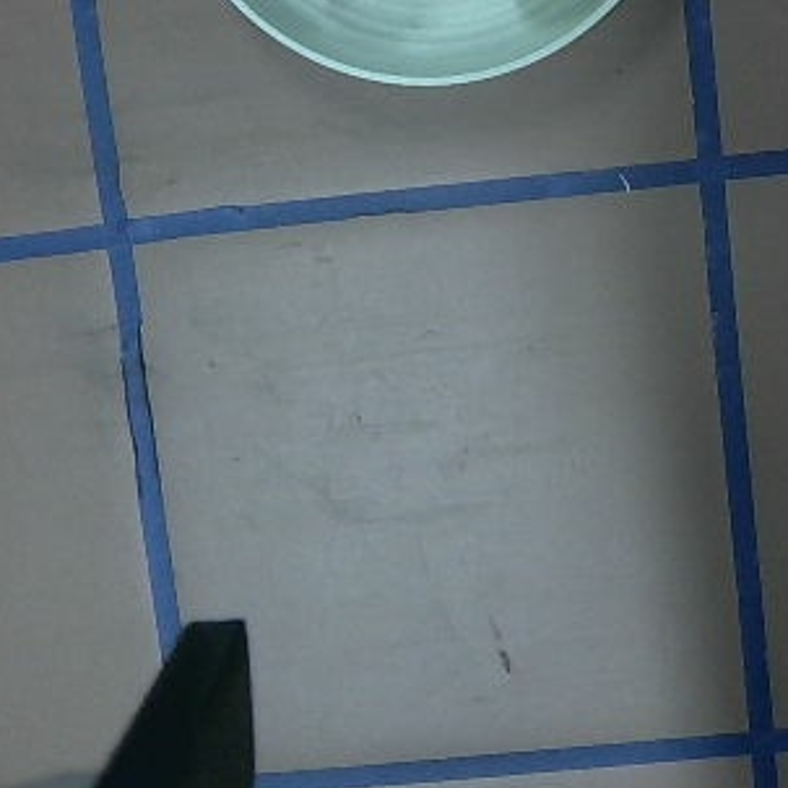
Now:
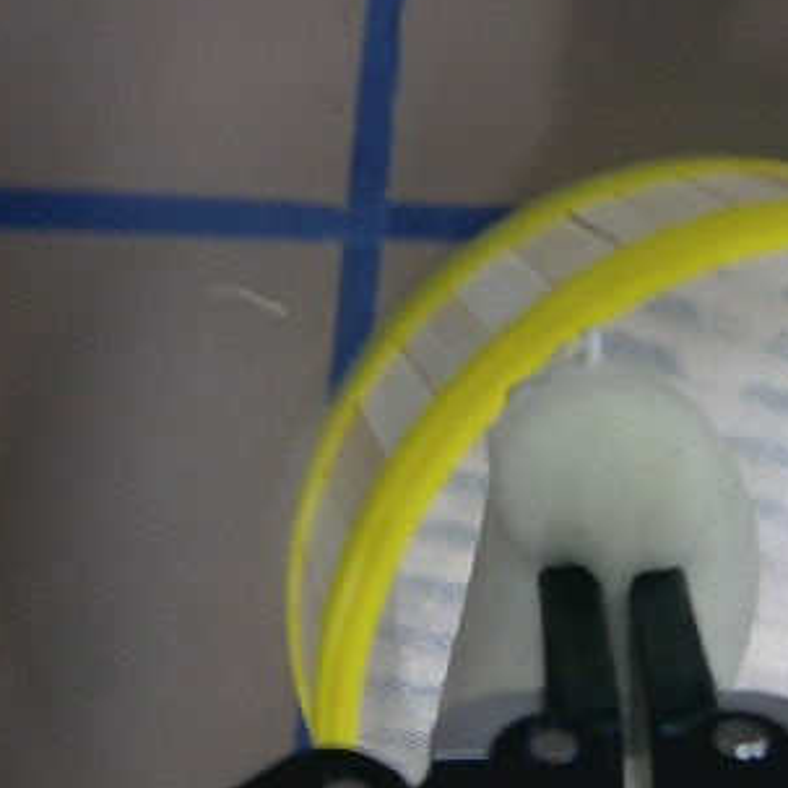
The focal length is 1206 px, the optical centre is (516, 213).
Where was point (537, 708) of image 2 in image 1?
on the gripper
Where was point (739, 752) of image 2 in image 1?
on the gripper
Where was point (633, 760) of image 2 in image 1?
on the gripper
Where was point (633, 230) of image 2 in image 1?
out of view
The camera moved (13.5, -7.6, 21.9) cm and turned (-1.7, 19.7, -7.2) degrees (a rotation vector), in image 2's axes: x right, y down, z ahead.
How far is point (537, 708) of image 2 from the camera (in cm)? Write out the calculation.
Same point in image 1: it moves with the camera, so can't triangulate
Estimated depth ≈ 13.3 cm
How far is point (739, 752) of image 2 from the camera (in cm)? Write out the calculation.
Same point in image 1: it moves with the camera, so can't triangulate
Estimated depth ≈ 11.1 cm
